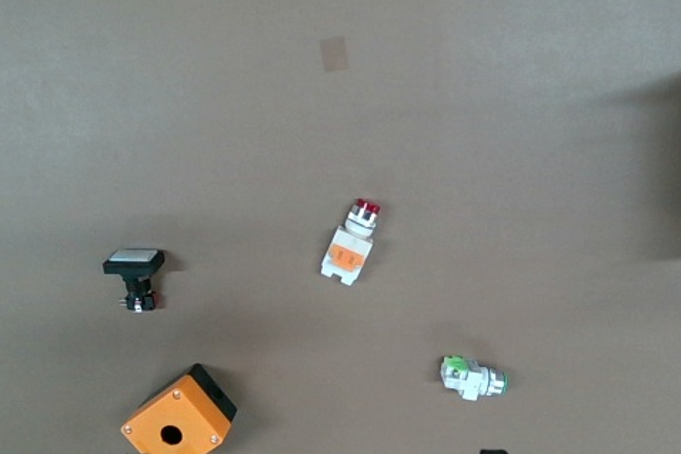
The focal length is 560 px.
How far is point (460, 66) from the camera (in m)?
0.518
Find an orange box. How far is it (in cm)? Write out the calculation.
Location: (176, 421)
Endpoints: (157, 394), (207, 452)
Span in pixels = √((207 − 157)² + (452 − 394)²) = 77 px
True span ≈ 7.4 cm
Distance from the camera = focal length × true span ÷ span in pixels = 560 × 7.4 ÷ 77 = 53.8 cm
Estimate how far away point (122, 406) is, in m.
0.605
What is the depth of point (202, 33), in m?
0.517
